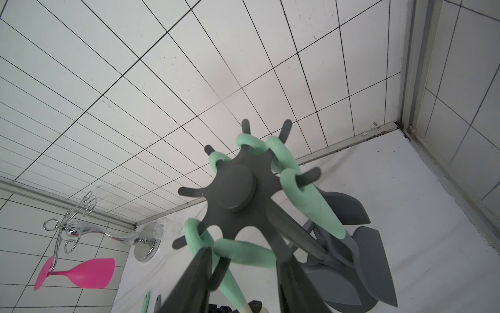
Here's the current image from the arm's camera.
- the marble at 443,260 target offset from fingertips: 0.353 m to the right, 0.202 m down and 0.140 m forward
